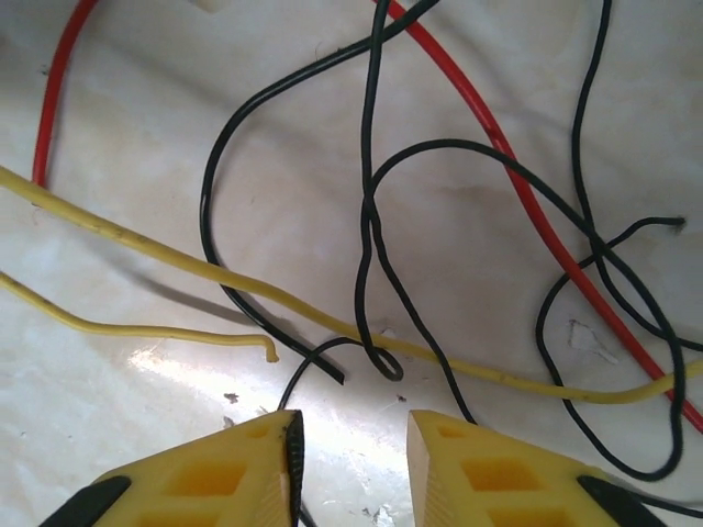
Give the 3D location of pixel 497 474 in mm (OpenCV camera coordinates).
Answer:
(24, 35, 72)

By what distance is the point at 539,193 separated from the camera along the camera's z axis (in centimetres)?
11.3

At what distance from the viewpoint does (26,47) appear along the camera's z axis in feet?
0.412

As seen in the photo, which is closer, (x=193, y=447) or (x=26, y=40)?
(x=193, y=447)

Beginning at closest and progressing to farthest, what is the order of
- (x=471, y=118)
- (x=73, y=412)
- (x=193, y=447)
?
(x=193, y=447), (x=471, y=118), (x=73, y=412)

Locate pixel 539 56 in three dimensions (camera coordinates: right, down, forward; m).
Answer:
(0.048, -0.054, 0.110)

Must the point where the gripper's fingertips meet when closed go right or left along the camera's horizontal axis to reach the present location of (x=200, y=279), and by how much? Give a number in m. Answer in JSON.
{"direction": "left", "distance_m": 0.045}

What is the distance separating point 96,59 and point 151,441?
11.6 cm

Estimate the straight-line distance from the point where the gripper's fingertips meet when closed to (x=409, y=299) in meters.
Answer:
0.041

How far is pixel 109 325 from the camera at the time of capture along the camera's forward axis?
0.131 m

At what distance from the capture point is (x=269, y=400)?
0.128 m

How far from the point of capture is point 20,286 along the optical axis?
13.2 centimetres

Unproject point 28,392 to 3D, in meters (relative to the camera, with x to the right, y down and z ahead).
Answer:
(-0.104, 0.040, 0.137)

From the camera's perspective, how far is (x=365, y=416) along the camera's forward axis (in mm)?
125

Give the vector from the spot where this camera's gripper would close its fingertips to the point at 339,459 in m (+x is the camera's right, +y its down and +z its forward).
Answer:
(-0.004, 0.021, 0.034)

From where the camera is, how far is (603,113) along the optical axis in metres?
0.110

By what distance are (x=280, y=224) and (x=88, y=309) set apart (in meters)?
0.067

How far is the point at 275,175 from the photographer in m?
0.121

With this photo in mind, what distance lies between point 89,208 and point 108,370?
0.165ft

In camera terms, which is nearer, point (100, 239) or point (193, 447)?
point (193, 447)

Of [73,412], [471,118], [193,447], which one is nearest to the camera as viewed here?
[193,447]

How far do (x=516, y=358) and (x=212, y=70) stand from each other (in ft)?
0.382

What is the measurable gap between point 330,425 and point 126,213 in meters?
0.087

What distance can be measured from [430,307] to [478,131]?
4.9cm

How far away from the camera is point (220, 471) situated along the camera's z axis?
7.2 cm

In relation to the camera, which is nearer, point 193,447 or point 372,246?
point 193,447

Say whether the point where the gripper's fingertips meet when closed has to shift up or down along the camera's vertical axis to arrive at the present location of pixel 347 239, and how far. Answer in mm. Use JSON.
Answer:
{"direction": "up", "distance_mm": 43}
